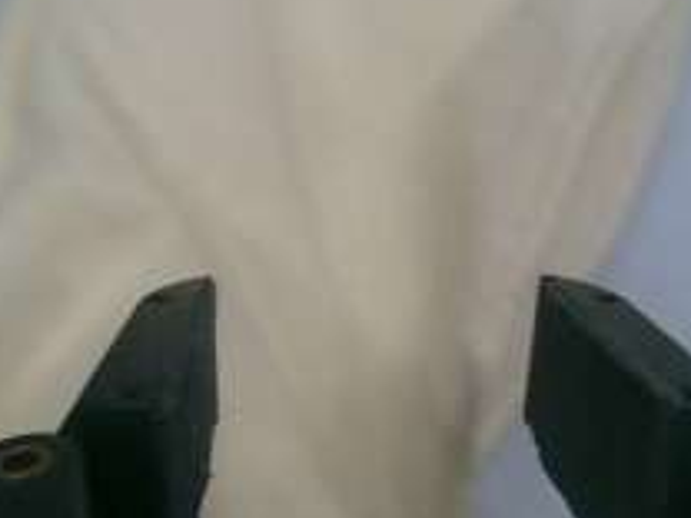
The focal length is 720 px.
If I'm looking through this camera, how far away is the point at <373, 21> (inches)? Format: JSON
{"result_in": 7.6}
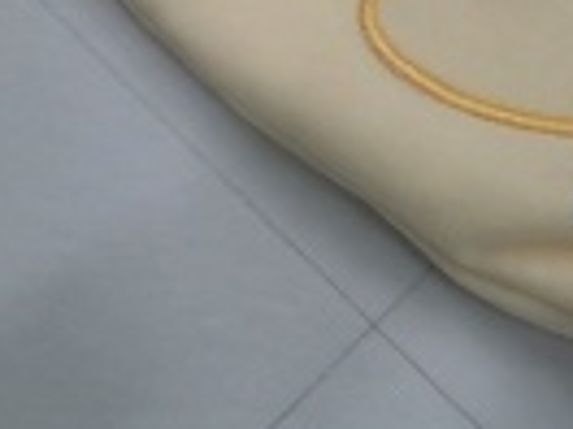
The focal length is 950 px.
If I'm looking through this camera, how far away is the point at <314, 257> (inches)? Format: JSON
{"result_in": 6.2}
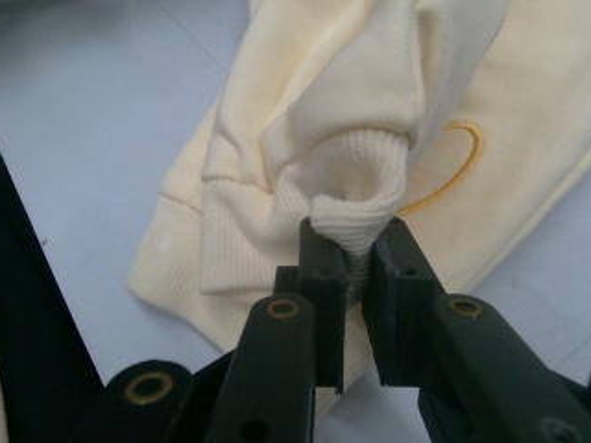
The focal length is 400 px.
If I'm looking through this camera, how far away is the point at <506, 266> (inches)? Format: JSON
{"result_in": 5.1}
